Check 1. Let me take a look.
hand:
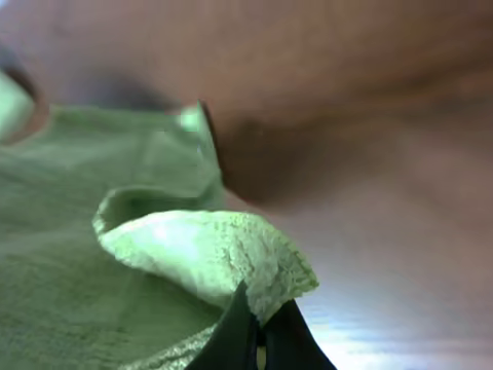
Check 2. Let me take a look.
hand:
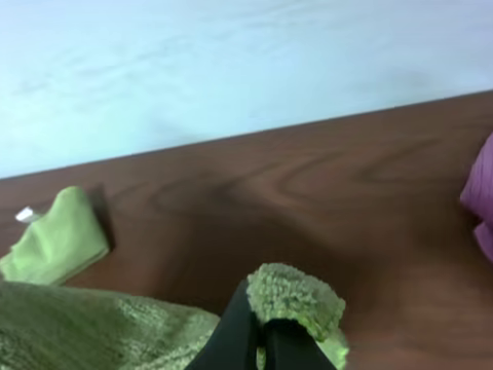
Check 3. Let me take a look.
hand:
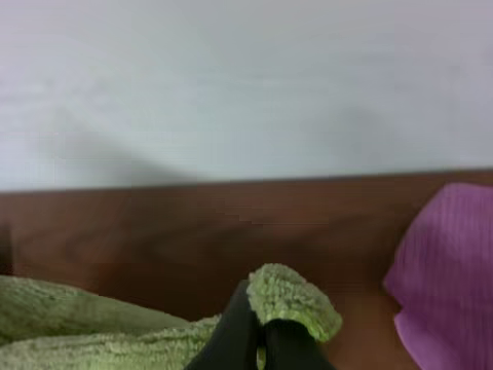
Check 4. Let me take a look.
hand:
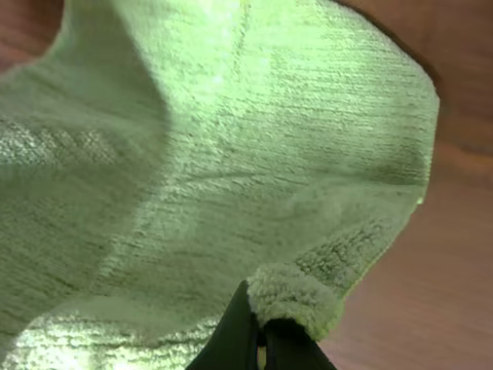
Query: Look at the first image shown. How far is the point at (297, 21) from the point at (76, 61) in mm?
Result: 275 mm
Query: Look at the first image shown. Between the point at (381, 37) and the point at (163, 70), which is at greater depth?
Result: The point at (163, 70)
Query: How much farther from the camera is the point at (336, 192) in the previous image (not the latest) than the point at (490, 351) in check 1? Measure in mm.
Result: 235 mm
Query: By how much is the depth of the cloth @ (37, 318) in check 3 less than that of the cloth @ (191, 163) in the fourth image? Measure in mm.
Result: 84 mm
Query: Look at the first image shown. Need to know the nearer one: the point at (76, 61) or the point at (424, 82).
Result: The point at (424, 82)
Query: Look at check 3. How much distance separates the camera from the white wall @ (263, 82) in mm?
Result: 388 mm
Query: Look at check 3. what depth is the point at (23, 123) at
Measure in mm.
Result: 469 mm
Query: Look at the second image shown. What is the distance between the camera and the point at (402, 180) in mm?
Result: 378 mm
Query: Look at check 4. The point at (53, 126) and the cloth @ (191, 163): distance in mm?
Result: 94 mm
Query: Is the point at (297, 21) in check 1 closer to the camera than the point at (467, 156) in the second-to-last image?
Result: Yes
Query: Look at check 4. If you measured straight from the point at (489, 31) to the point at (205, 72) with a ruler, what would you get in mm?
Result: 204 mm
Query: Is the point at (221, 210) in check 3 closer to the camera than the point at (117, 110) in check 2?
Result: Yes
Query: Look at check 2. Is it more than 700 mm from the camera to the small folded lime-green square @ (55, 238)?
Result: No
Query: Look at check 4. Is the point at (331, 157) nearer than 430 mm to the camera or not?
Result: Yes
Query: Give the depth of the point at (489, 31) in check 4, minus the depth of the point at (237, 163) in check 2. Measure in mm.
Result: -268 mm
